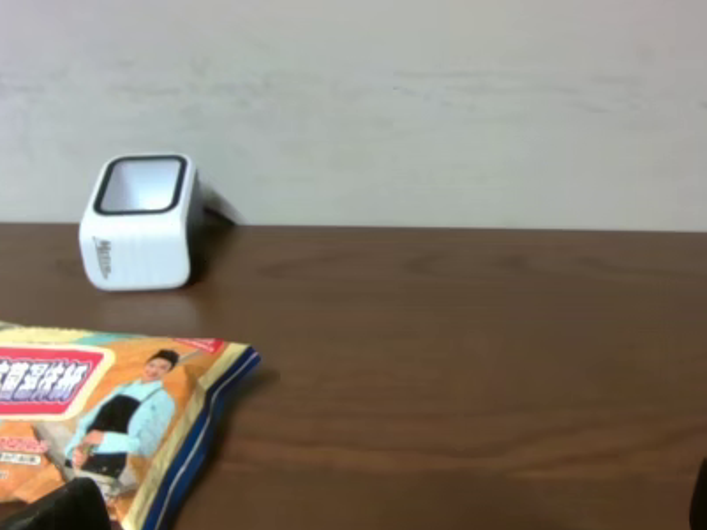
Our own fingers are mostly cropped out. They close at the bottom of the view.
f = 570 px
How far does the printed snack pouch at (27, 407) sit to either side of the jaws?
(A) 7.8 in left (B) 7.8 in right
(A) 7.8 in left
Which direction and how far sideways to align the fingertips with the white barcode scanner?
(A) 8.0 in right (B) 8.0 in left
(B) 8.0 in left
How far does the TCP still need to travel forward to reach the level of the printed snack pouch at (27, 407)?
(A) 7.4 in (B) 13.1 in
(A) 7.4 in
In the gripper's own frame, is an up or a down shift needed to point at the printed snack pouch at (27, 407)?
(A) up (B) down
(B) down
